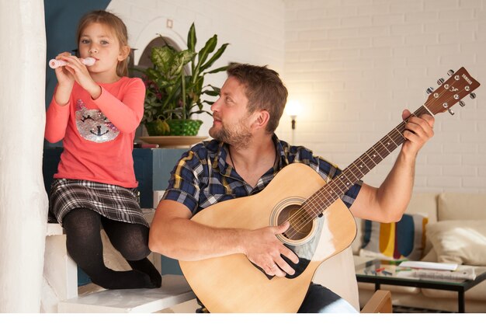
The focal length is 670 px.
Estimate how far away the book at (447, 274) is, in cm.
407.0
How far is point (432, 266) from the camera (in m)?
4.188
